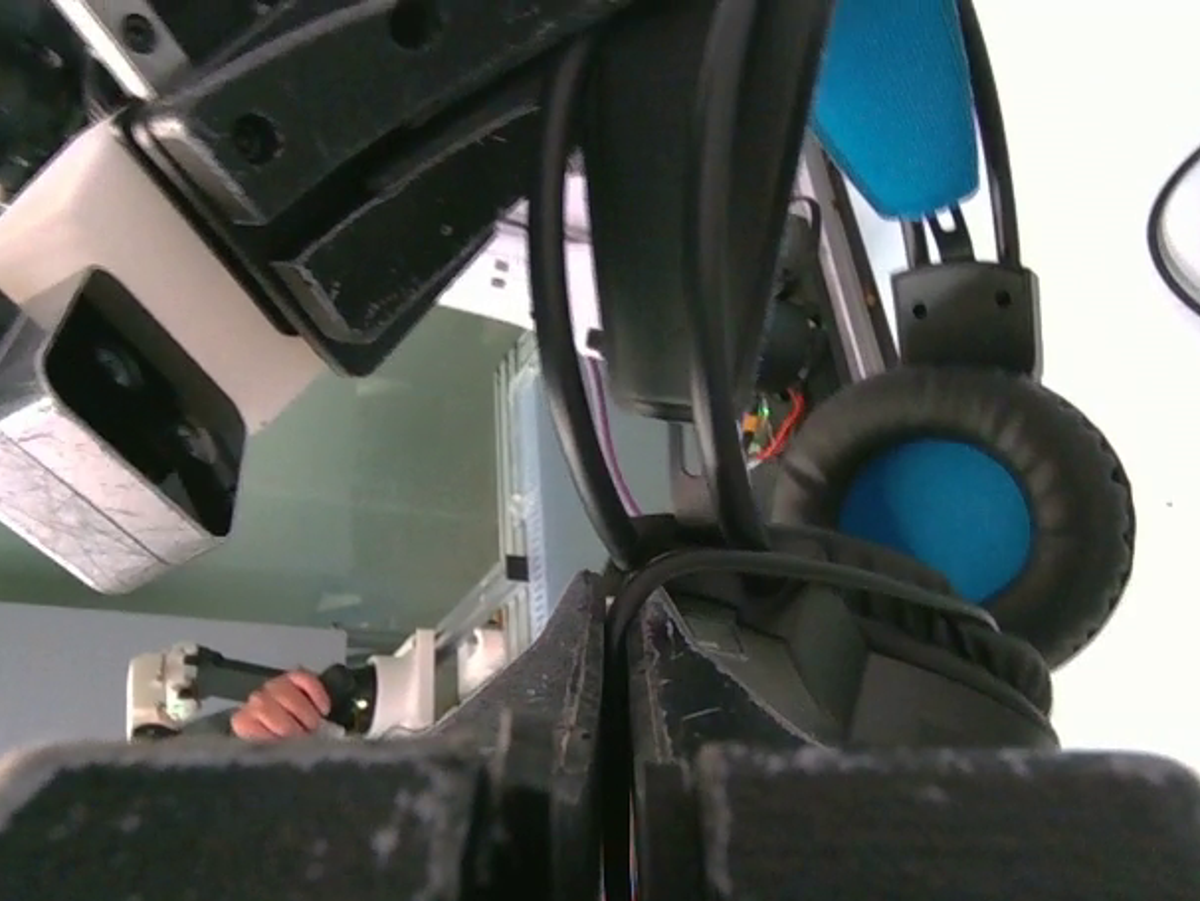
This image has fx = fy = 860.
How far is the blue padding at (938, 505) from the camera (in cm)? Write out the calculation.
Actual size: about 5.1 cm
Endpoints: (864, 465), (1028, 554)
Size in the image = sqrt((1028 - 864)^2 + (554 - 465)^2) = 187 px
Depth = focal length * actual size / size in the image = 860 * 5.1 / 187 = 23.5 cm
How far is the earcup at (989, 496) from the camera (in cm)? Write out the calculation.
Actual size: about 9.4 cm
Endpoints: (820, 408), (1129, 569)
Size in the image = sqrt((1129 - 820)^2 + (569 - 408)^2) = 348 px
Depth = focal length * actual size / size in the image = 860 * 9.4 / 348 = 23.2 cm
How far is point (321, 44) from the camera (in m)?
0.135
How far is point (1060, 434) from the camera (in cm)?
22.4
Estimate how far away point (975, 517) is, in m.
0.236
